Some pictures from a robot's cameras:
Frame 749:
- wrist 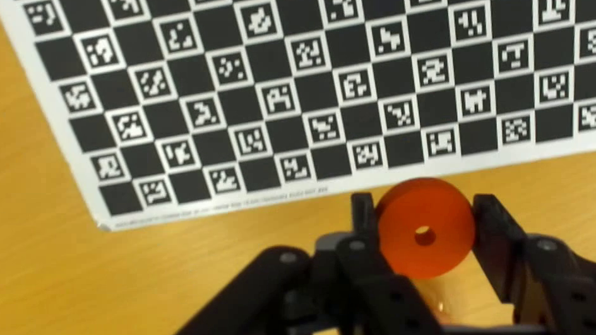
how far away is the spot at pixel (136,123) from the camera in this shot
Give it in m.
0.251
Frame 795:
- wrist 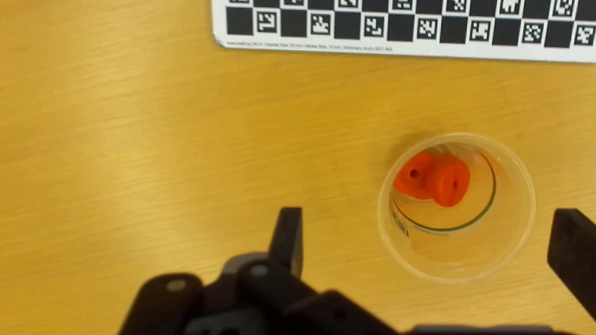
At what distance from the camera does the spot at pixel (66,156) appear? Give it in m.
0.396
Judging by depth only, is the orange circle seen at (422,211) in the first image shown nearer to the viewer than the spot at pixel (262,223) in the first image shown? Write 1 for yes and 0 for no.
1
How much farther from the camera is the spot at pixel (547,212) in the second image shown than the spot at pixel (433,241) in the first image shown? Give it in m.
0.213
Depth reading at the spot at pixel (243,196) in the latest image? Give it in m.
0.393
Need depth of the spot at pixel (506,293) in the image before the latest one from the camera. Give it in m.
0.133
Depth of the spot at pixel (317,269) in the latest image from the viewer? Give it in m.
0.406
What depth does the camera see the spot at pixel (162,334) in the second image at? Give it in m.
0.095
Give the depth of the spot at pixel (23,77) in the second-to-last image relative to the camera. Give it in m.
0.259
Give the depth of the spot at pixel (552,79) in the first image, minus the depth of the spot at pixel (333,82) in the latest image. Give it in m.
-0.137
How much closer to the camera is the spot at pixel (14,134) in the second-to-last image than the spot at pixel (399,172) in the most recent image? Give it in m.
0.079
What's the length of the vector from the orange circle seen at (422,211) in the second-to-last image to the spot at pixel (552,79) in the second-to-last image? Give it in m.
0.126
